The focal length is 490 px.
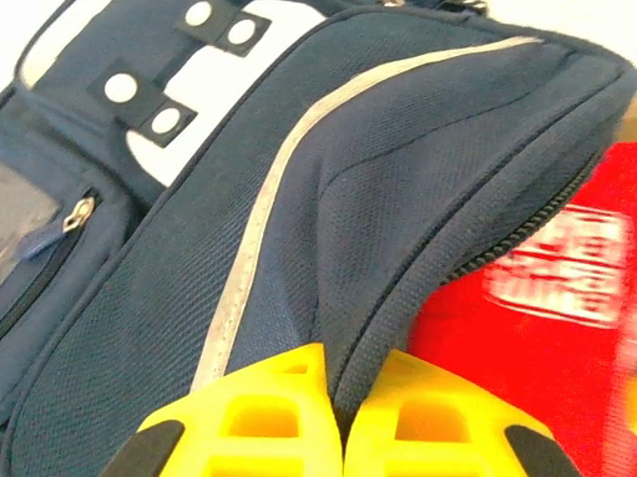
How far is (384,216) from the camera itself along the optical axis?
0.297ft

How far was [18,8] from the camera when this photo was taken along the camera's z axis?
1.363 feet

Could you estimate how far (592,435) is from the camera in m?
0.138

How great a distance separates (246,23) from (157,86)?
5.6cm

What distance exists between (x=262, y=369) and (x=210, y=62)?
0.202m

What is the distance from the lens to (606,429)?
0.449 feet

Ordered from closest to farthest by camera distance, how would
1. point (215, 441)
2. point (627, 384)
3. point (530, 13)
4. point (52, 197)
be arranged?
point (215, 441)
point (627, 384)
point (52, 197)
point (530, 13)

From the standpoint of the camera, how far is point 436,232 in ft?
0.255

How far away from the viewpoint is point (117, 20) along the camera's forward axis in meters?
0.277

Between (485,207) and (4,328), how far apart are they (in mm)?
244

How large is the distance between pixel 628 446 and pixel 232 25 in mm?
239

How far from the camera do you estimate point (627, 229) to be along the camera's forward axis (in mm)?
145

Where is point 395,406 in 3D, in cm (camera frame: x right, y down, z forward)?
(1.1, 2.4, 7.0)

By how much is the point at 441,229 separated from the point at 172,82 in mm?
211

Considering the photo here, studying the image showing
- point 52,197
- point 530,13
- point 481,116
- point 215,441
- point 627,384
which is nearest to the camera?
point 215,441

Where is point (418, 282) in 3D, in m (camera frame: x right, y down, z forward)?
(0.015, 0.007, 0.074)

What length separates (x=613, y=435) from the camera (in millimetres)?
136

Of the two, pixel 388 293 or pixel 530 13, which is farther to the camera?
pixel 530 13

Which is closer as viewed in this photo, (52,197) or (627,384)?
(627,384)

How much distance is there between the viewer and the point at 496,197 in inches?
3.04

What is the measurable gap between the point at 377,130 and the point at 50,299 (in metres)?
0.201

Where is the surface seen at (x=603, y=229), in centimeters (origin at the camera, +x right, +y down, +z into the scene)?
(8.9, -0.3, 14.7)

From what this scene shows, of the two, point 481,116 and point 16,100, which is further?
point 16,100
